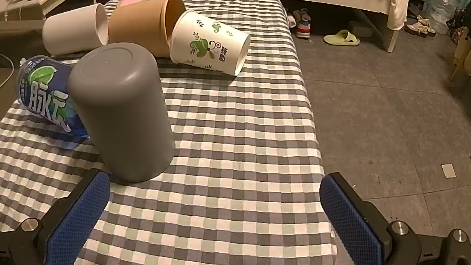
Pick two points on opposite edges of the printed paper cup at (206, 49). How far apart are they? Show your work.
Real size ≈ 5.9 cm
Opposite edges: (200, 67), (218, 21)
Size in the image = √((218 - 200)² + (67 - 21)²) = 49 px
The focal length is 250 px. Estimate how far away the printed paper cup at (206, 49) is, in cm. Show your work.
Distance = focal length × real size / size in the image = 250 × 5.9 / 49 = 30.1 cm
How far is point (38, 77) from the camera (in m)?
0.217
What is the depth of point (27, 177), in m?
0.198
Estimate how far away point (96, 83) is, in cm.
14.9
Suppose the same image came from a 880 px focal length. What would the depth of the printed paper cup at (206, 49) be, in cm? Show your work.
Distance = focal length × real size / size in the image = 880 × 5.9 / 49 = 106.0 cm
